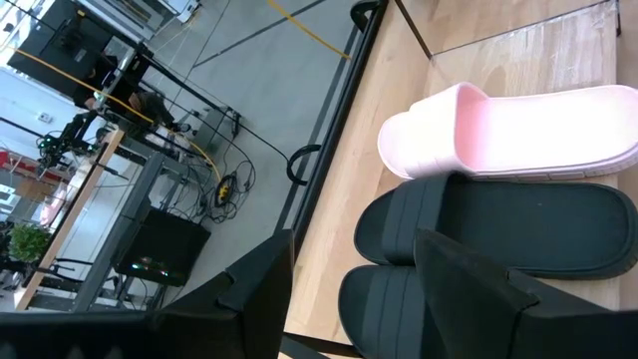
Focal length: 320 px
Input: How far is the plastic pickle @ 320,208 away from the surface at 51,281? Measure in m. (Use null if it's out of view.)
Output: null
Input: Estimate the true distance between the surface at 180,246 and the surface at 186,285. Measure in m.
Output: 0.3
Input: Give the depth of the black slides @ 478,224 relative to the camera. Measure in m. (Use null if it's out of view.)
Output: 0.3
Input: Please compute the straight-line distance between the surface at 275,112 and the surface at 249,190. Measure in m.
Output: 0.7
